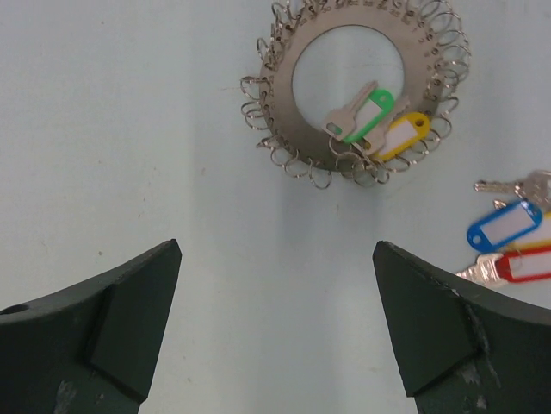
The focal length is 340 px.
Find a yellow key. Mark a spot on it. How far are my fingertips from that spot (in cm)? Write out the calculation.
Where the fingertips would meet: pixel (276, 247), depth: about 14.9 cm
Yellow key: pixel (406, 131), depth: about 24.7 cm
Forward = object depth - fingertip depth = 24.7 - 14.9 = 9.8 cm
Right of the fingertips: about 9.5 cm
Down from the fingertips: about -7.4 cm
Total distance = sqrt(forward^2 + right^2 + down^2) = sqrt(9.8^2 + 9.5^2 + (-7.4)^2) = 15.5 cm
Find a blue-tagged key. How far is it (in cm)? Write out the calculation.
Location: (521, 217)
Edges: (496, 211), (512, 240)
Span in the image = sqrt((512 - 496)^2 + (240 - 211)^2) = 33 px
Actual span: about 2.2 cm
Distance from the camera = focal length * actual span / span in the image = 340 * 2.2 / 33 = 22.7 cm
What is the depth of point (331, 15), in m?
0.261
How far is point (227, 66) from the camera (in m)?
0.283
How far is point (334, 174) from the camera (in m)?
0.265
